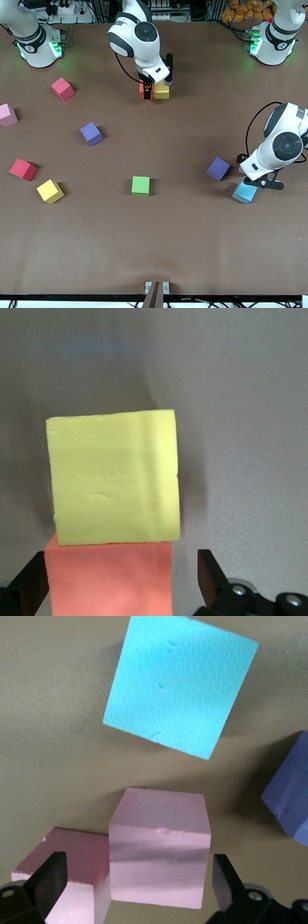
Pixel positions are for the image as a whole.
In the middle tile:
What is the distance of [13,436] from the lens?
0.170 metres

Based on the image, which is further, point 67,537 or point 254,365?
point 254,365

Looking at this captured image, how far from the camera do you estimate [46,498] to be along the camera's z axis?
174 mm

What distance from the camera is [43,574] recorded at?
13.2cm

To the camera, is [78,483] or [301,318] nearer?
[78,483]

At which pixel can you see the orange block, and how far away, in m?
(109, 578), 0.124 m

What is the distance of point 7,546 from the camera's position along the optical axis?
0.595 ft

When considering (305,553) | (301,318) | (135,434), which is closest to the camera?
(135,434)

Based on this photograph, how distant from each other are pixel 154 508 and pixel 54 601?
2.88 inches

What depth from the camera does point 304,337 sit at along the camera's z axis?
6.32 inches

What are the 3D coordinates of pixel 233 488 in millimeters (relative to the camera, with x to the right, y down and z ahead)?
(54, 18, 174)

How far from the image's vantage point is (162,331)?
16.0 centimetres

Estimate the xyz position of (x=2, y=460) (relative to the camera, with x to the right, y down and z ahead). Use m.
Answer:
(-0.109, -0.001, 0.172)

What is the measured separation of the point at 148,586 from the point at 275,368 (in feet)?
0.498

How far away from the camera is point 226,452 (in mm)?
171

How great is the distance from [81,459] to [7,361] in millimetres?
105

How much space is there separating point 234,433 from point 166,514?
8.1 centimetres

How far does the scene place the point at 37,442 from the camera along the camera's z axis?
0.170m
